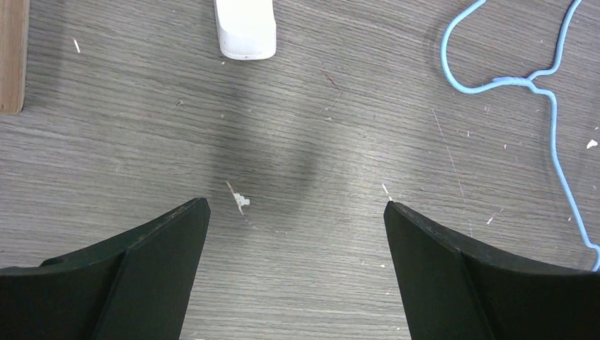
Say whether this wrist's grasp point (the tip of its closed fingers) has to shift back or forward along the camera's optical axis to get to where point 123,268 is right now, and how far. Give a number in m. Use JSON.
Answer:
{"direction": "back", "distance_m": 0.069}

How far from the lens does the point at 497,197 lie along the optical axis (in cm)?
23.3

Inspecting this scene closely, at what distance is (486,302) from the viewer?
0.067 m

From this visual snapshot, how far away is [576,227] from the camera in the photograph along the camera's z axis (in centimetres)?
25.5

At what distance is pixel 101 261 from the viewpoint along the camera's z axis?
2.96 inches

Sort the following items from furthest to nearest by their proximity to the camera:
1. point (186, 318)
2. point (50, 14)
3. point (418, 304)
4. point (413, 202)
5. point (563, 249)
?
1. point (563, 249)
2. point (413, 202)
3. point (186, 318)
4. point (50, 14)
5. point (418, 304)

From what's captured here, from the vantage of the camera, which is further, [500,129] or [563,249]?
[563,249]

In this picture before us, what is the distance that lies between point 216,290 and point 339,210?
0.317 ft

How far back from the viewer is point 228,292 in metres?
0.200

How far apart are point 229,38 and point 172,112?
0.055 meters

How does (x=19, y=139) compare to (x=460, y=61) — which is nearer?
(x=19, y=139)

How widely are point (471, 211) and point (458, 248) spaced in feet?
0.555

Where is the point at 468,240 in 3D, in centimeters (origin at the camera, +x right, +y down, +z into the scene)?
(5.2, 2.1, 9.3)

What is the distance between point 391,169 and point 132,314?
0.172m

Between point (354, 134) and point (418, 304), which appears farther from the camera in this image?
point (354, 134)

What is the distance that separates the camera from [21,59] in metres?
0.153

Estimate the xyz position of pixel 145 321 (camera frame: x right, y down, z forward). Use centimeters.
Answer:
(-4.7, 4.5, 9.2)

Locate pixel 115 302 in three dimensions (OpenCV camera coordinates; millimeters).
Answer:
(-47, 33, 77)

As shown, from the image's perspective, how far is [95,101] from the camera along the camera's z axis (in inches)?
6.56

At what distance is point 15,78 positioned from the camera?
5.94 inches

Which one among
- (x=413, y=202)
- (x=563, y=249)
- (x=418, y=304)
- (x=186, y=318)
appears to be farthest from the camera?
(x=563, y=249)

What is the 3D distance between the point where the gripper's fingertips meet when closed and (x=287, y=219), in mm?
53

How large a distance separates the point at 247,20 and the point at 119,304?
0.448 feet

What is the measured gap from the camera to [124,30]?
0.537ft

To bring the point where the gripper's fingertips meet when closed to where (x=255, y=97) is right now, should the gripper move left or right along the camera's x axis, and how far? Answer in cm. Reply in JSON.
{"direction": "left", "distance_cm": 2.4}

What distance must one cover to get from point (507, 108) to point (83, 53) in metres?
0.275

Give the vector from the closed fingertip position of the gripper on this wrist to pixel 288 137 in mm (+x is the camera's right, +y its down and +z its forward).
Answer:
(-5, -39, 42)
